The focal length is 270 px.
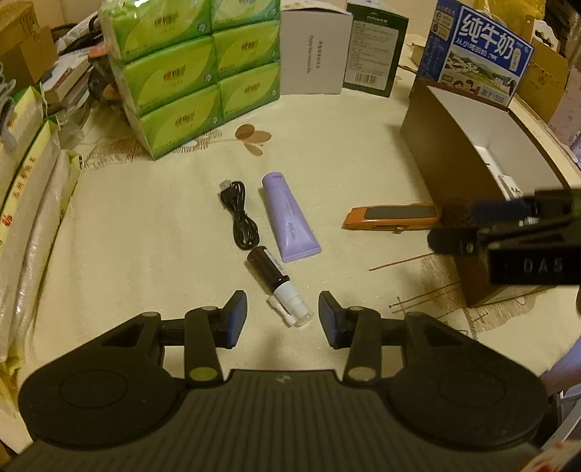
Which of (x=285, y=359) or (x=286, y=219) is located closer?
(x=285, y=359)

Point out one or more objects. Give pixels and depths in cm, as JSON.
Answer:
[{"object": "open brown box", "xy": [432, 145], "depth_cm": 34.2}, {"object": "orange utility knife", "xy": [392, 217], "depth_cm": 30.9}, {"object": "blue milk carton", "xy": [476, 55], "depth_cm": 34.1}, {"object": "lilac tube", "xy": [289, 218], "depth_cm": 30.3}, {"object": "white carton", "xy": [312, 55], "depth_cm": 42.8}, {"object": "dark spray bottle", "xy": [275, 281], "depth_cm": 25.7}]

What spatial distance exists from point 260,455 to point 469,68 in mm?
623

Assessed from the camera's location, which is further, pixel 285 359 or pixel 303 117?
pixel 303 117

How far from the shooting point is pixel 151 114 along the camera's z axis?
1.047 feet

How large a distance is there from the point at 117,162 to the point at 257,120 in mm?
248

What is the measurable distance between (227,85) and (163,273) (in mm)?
296

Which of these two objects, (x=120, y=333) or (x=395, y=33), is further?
(x=395, y=33)

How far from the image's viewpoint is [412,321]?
3.35 inches

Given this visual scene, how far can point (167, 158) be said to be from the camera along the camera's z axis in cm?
37.7

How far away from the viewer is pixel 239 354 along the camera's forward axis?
23.1 centimetres

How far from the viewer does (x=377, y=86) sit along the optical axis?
0.51 metres

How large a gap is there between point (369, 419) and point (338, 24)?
534 millimetres

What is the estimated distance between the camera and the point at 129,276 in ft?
0.89

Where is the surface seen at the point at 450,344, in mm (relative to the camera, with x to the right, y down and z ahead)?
(54, 36, 70)

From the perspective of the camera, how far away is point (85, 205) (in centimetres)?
32.4

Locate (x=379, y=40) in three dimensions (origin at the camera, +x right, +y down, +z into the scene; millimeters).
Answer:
(194, -383, 419)

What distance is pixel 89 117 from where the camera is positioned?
1.476 ft
